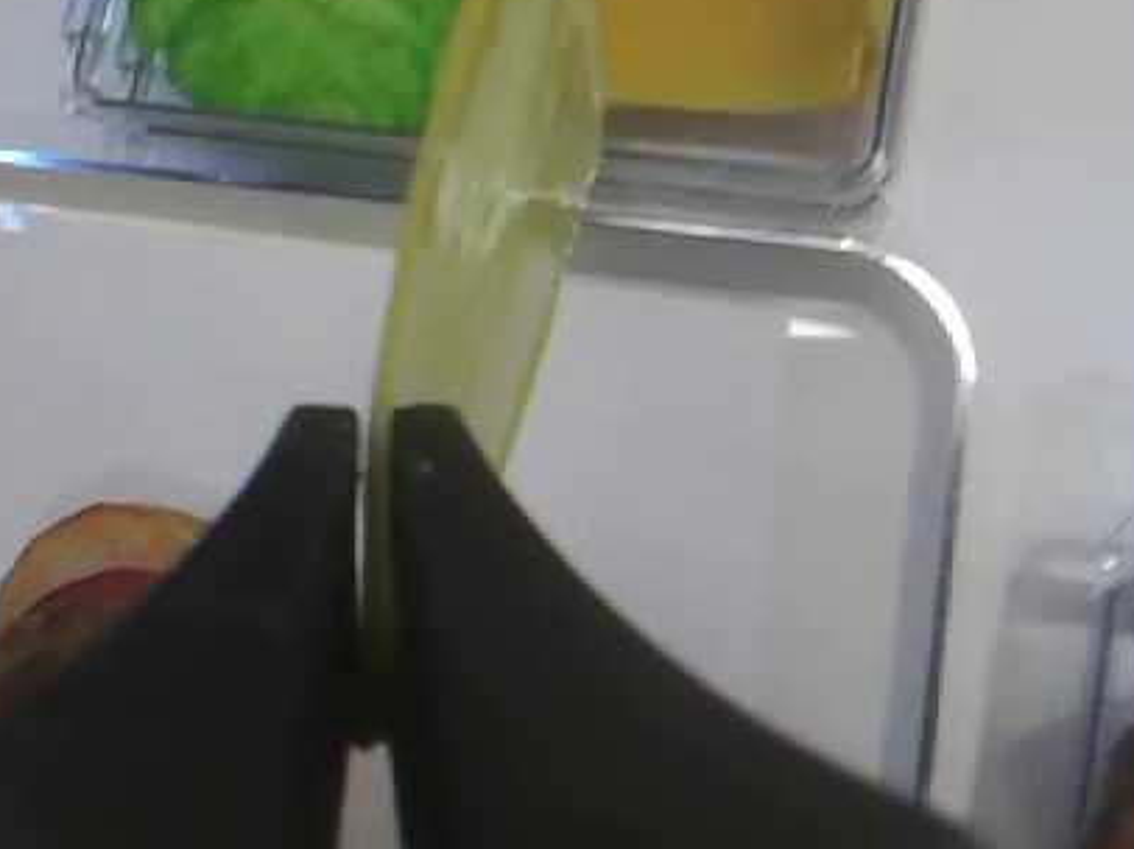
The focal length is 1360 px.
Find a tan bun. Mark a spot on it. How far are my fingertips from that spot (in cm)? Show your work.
Where the fingertips would meet: at (374, 508), depth ≈ 12.2 cm
Tan bun: at (101, 537), depth ≈ 35.8 cm
Ahead = object depth - fingertip depth = 35.8 - 12.2 = 23.6 cm
Right of the fingertips ≈ -7.2 cm
Down from the fingertips ≈ 5.6 cm
Straight-line distance = √(ahead² + right² + down²) = √(23.6² + (-7.2)² + 5.6²) = 25.3 cm
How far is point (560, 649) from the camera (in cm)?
7.7
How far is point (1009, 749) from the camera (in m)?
0.286
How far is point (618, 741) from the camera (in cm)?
6.6
